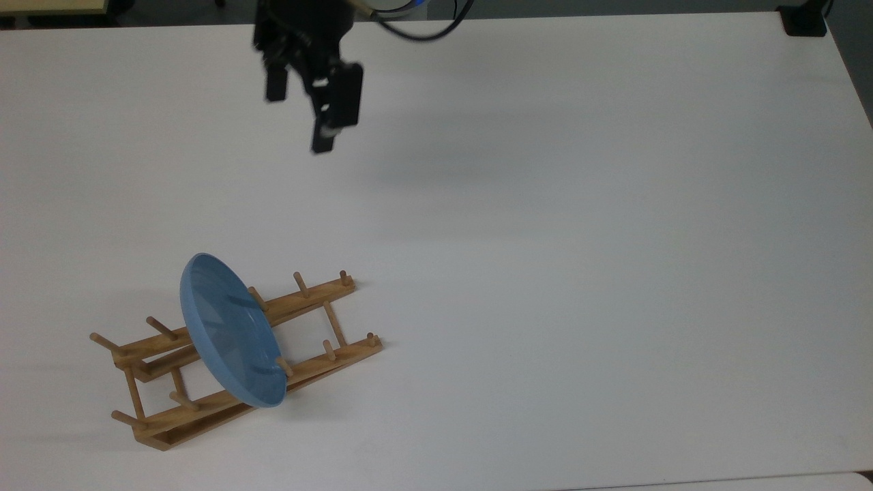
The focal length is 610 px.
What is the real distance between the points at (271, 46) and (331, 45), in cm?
8.1
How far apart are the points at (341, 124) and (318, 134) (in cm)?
3.6
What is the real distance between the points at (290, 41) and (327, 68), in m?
0.04
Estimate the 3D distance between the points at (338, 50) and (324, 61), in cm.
1.7
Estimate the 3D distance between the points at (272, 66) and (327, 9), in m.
0.13
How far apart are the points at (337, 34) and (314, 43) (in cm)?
2.2
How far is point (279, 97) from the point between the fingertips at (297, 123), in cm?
4.3
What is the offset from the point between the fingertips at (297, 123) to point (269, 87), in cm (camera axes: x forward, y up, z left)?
0.3, 3.7, 2.9
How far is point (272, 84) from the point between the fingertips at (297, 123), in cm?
4.8
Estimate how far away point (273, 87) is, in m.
0.62
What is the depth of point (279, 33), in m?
0.55
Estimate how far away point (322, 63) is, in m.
0.53
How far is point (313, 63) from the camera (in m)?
0.54
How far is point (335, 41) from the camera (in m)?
0.53
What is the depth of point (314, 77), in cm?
55.0
